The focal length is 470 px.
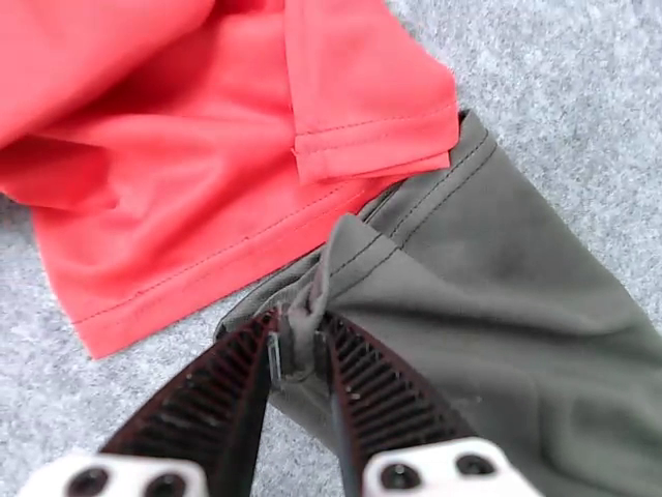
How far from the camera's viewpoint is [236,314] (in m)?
0.191

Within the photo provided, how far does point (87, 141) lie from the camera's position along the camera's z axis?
0.497 ft

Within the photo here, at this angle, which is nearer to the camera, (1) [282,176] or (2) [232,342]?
(2) [232,342]

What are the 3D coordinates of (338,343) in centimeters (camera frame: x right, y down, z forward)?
(0.5, 2.5, 11.8)

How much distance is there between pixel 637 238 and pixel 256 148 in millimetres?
176

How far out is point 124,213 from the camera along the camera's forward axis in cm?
17.5

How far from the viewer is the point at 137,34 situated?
137 mm

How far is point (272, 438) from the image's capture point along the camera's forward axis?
214 mm

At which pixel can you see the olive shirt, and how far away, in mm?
(498, 300), 185 mm

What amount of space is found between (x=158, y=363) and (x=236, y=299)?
1.68 inches

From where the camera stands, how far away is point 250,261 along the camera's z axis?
185 mm

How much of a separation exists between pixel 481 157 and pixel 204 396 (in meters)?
0.139

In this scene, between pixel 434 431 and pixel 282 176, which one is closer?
pixel 434 431

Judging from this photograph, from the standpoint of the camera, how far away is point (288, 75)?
158 millimetres

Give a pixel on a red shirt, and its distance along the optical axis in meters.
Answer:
(176, 145), 0.156 meters

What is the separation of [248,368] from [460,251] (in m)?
0.111

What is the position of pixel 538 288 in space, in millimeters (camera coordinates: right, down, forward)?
(88, 18, 190)

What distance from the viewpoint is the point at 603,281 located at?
0.629 feet

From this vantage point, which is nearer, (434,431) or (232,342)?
(434,431)
